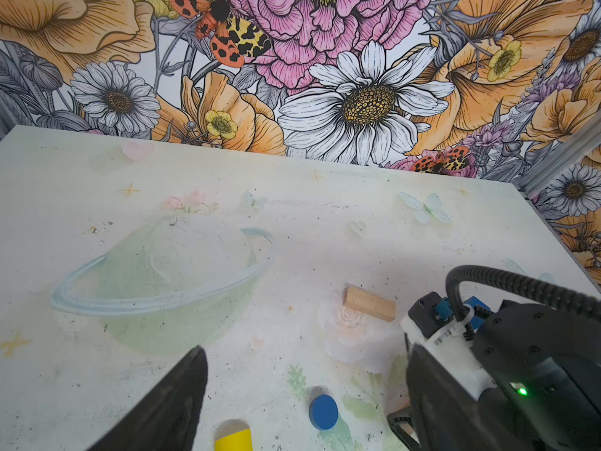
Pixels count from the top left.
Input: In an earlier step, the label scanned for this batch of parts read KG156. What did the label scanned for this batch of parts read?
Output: The label read KG156.
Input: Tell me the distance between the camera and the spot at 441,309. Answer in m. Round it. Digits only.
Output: 0.25
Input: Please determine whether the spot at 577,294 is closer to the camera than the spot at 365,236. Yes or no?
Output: Yes.
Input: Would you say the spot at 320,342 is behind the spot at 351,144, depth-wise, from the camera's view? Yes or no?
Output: No.
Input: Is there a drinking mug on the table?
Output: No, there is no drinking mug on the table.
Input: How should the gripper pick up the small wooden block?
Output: Grasp it across its narrow sides
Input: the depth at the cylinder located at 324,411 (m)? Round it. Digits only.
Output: 0.29
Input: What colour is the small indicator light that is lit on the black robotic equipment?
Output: Bright green
